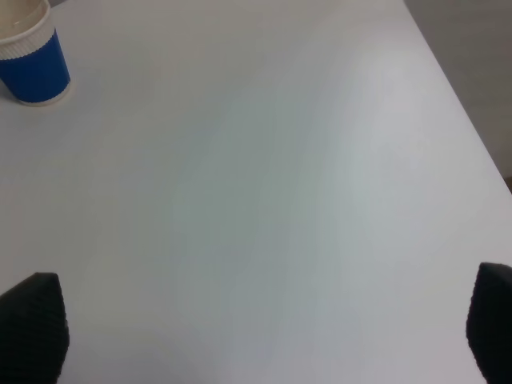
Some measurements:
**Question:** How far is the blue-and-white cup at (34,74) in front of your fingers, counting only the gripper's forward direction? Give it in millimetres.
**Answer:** ~351 mm

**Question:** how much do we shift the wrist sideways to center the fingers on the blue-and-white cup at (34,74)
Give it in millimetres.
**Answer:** 202 mm left

